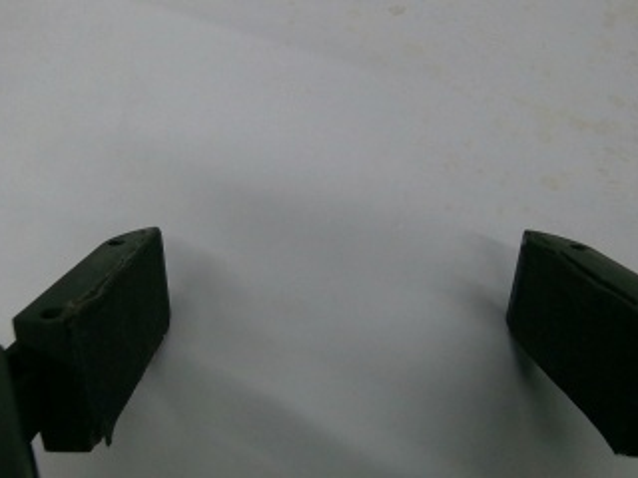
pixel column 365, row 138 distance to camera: 13 cm
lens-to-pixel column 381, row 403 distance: 9 cm
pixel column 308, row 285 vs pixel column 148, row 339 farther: Pixel column 308, row 285
